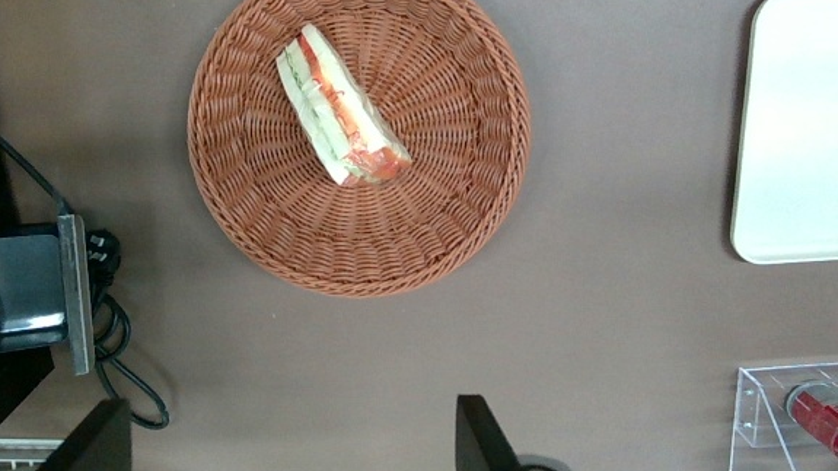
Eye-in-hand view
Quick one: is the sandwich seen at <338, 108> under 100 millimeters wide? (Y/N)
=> Y
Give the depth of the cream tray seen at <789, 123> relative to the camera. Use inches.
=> 20.9 inches
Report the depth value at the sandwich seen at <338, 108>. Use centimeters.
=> 43.3 centimeters
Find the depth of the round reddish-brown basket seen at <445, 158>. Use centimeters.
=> 53.0 centimeters
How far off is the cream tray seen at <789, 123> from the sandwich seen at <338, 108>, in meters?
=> 0.429 meters
